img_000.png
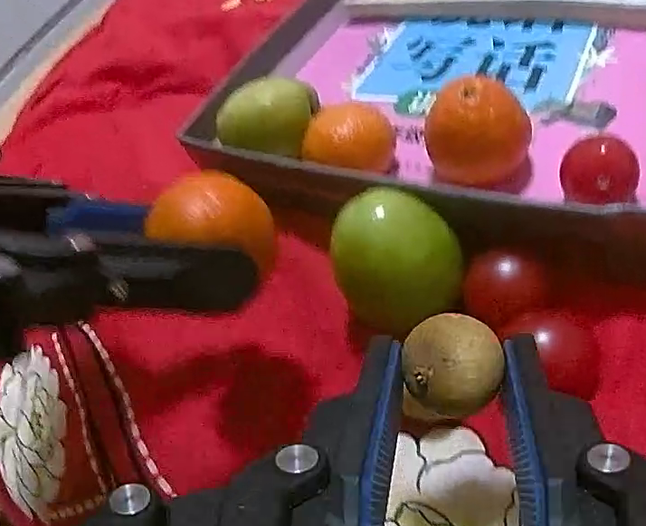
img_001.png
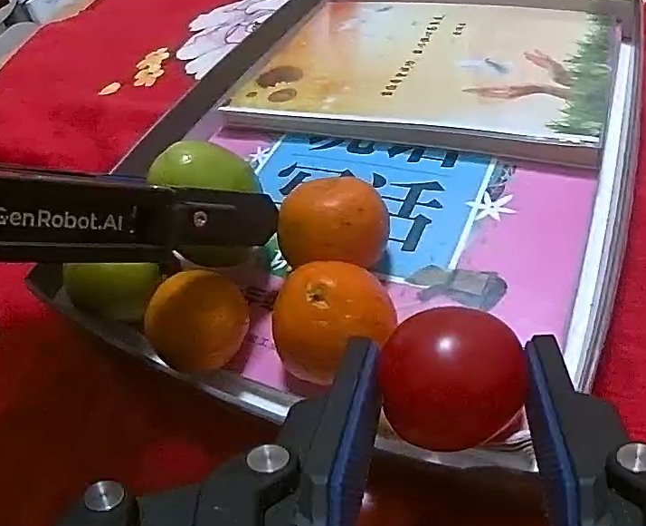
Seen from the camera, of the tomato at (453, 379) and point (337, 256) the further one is point (337, 256).
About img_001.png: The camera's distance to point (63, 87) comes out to 41.1 cm.
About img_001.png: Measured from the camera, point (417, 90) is 27.5 cm away.
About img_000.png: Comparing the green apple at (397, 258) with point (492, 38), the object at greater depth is point (492, 38).
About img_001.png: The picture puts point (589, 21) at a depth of 28.5 cm.
